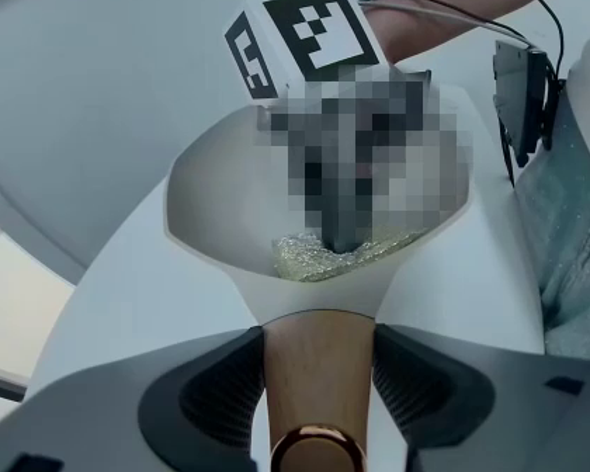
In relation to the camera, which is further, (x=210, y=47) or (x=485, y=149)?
(x=210, y=47)

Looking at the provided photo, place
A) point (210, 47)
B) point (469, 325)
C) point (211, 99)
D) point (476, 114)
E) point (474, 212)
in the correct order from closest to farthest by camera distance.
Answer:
1. point (469, 325)
2. point (474, 212)
3. point (476, 114)
4. point (210, 47)
5. point (211, 99)

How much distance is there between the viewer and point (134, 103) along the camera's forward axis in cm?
88.4

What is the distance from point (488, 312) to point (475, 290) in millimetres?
26

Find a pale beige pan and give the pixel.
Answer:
(215, 210)

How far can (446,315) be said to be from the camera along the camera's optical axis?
0.534 ft

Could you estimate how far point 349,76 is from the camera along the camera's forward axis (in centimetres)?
9.4

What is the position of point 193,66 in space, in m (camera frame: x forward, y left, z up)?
(0.767, 0.484, 0.765)

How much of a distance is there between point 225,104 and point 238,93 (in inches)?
4.15

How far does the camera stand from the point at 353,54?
3.56 inches

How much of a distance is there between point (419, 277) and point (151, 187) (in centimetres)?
143.4

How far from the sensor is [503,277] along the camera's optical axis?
0.537ft

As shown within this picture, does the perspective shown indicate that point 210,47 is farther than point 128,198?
No

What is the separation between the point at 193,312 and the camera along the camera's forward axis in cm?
22.4

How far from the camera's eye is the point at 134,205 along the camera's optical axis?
3.578 ft

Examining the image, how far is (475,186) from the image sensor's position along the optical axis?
238 millimetres

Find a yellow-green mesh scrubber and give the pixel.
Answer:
[326, 256]

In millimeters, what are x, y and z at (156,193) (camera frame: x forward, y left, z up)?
(376, 272, 80)

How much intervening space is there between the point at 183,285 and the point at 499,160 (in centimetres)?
52.3
